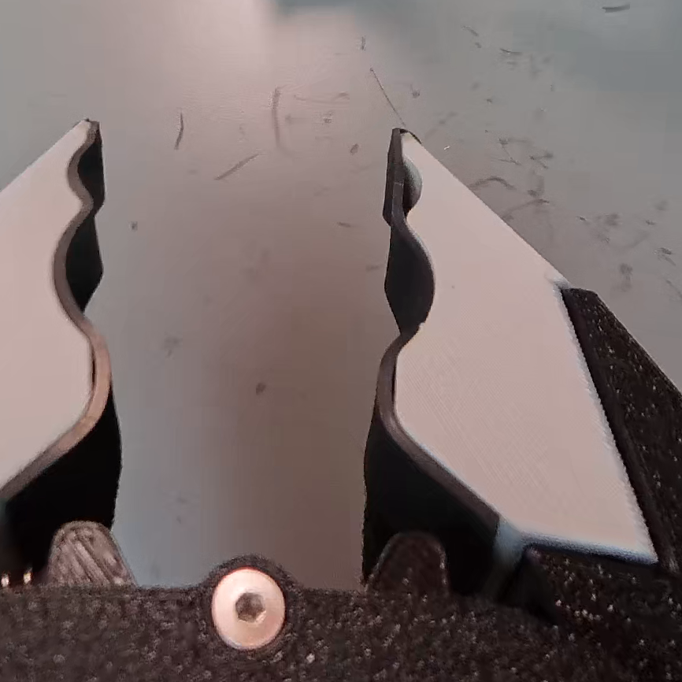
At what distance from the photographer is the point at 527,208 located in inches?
7.64

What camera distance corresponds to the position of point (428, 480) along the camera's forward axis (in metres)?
0.07

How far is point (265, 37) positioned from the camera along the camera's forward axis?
21.0cm

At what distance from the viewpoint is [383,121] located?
0.20m

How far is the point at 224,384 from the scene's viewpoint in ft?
0.57

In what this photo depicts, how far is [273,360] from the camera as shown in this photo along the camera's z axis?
0.582 ft

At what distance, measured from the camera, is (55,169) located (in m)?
0.10

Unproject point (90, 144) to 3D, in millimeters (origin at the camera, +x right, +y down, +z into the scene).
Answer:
(-49, -38, 112)

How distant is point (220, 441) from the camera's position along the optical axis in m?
0.17

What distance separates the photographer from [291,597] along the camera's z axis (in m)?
0.06
